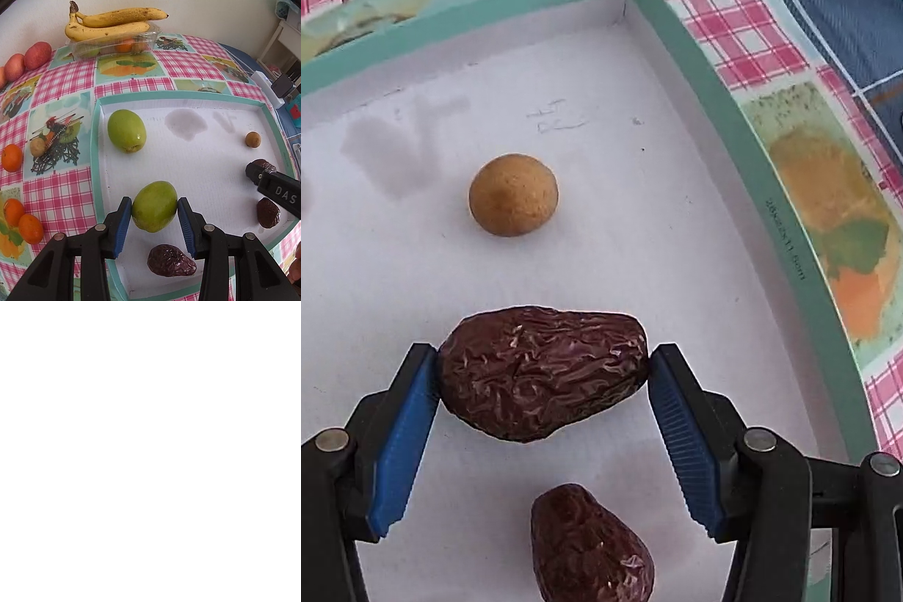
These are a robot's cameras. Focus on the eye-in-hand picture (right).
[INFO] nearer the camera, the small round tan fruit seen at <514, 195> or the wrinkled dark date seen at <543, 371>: wrinkled dark date
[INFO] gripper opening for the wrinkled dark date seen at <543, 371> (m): 0.033
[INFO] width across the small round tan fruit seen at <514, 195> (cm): 2.6
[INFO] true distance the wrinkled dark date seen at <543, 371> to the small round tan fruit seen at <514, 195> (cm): 5.1
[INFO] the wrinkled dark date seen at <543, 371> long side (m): 0.052
